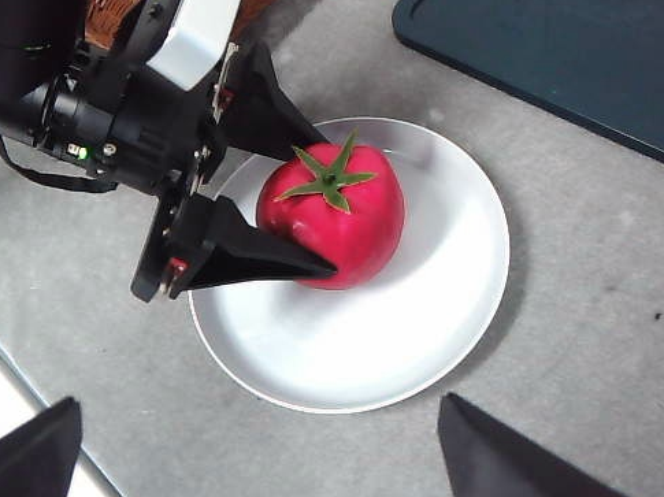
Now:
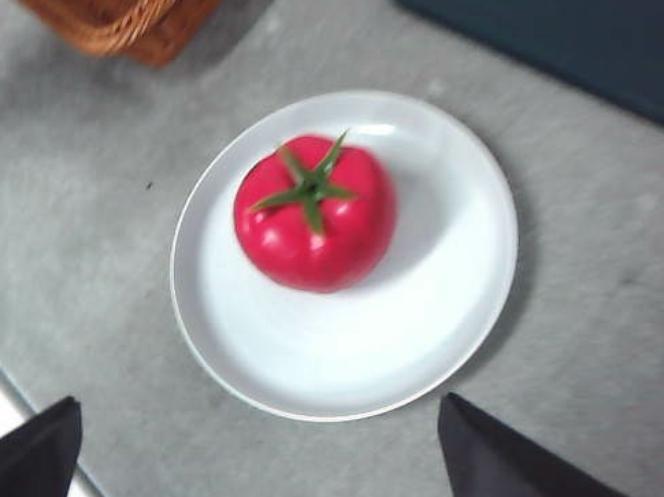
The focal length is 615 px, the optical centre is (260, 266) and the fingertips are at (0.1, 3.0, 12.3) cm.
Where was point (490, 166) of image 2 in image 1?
[486, 183]
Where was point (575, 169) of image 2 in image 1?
[562, 188]
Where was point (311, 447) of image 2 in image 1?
[319, 440]
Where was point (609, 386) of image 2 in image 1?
[594, 383]
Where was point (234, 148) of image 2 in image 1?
[252, 162]
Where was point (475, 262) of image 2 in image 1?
[472, 269]
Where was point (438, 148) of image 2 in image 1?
[438, 167]
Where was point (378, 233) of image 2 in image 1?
[388, 233]
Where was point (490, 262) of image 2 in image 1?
[487, 267]
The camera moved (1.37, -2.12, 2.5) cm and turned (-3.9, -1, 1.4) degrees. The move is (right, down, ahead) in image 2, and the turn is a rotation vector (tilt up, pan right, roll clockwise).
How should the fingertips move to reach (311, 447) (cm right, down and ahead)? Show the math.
Same point in image 1: (319, 440)
Lens distortion: small
Corrected for the turn = (319, 440) rotated by (3.9, 1, -1.4) degrees = (332, 394)
Disparity in y = 394 - 447 = -53 px
Pixels from centre = 394 - 266 = 128 px
Depth = (focal length * move down - pixels from centre * move ahead) / disparity = (615 * (-2.12) - 128 * 2.5) / (-53) = (-1303.8 - 320) / (-53) = -1623.8 / (-53) = 30.6 cm
Right of the camera = (x - centre x) * depth / focal length = (311 - 260) * 30.6 / 615 = 2.5 cm
Down from the camera = (y - centre y) * depth / focal length = (447 - 266) * 30.6 / 615 = 9.0 cm
Offset = (right, down, depth) - fingertips = (2.5, 9.0, 30.6) - (0.1, 3.0, 12.3) = (2.4, 6.0, 18.3) cm
Between the fingers? no
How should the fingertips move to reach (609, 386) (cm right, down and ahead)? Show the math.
Same point in image 1: (594, 383)
Lens distortion: small
Corrected for the turn = (594, 383) rotated by (3.9, 1, -1.4) degrees = (607, 333)
Disparity in y = 333 - 386 = -53 px
Pixels from centre = 333 - 266 = 67 px
Depth = (focal length * move down - pixels from centre * move ahead) / disparity = (615 * (-2.12) - 67 * 2.5) / (-53) = (-1303.8 - 167.5) / (-53) = -1471.3 / (-53) = 27.8 cm
Right of the camera = (x - centre x) * depth / focal length = (609 - 260) * 27.8 / 615 = 15.8 cm
Down from the camera = (y - centre y) * depth / focal length = (386 - 266) * 27.8 / 615 = 5.4 cm
Offset = (right, down, depth) - fingertips = (15.8, 5.4, 27.8) - (0.1, 3.0, 12.3) = (15.7, 2.4, 15.5) cm
Between the fingers? no
